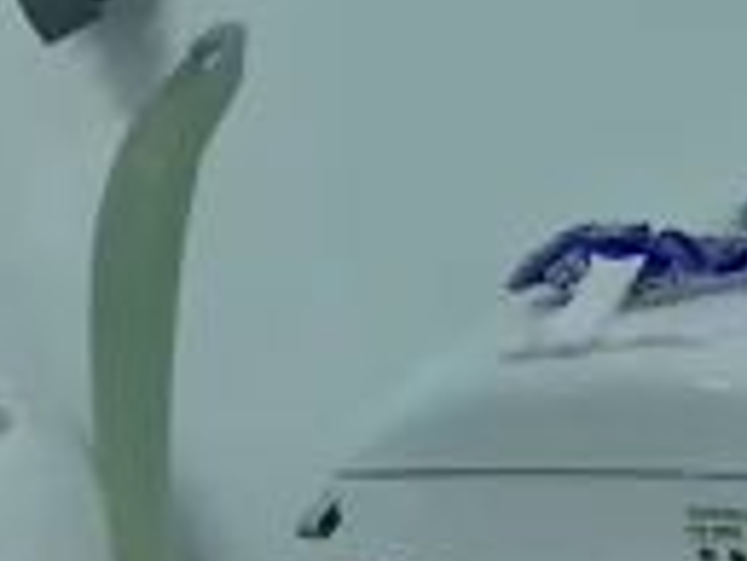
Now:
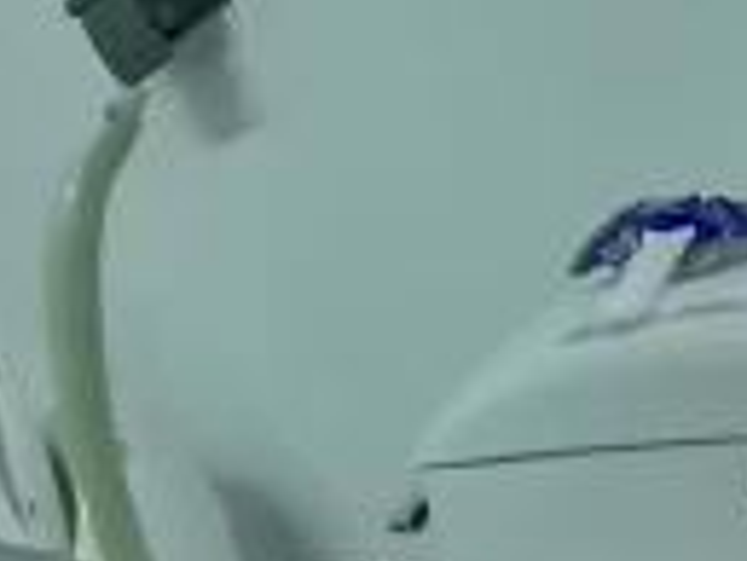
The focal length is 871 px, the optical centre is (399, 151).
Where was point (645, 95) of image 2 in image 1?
[589, 115]
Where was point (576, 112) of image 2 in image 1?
[516, 124]
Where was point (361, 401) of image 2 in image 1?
[258, 391]
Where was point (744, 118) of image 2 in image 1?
[697, 155]
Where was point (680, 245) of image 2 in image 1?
[630, 274]
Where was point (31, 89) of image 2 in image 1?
out of view
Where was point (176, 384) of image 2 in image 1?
[63, 356]
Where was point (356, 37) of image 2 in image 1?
[297, 22]
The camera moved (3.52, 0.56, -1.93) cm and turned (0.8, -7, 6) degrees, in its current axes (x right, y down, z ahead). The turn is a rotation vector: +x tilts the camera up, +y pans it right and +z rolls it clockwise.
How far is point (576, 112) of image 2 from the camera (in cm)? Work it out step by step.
Same point in image 1: (516, 124)
Lens distortion: small
With the camera's turn undone = (516, 124) rotated by (-0.8, 7, -6) degrees = (623, 118)
Parallax in x = 623 - 576 = 47 px
Pixels from centre = 623 - 399 = 224 px
Depth = (focal length × move right - pixels from centre × move ahead) / parallax = (871 × 3.52 - 224 × (-1.93)) / 47 = (3065.92 - (-432.32)) / 47 = 3498.24 / 47 = 74.4 cm
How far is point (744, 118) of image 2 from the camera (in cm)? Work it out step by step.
Same point in image 1: (697, 155)
Lens distortion: too large to triangulate
Depth ≈ 64.8 cm
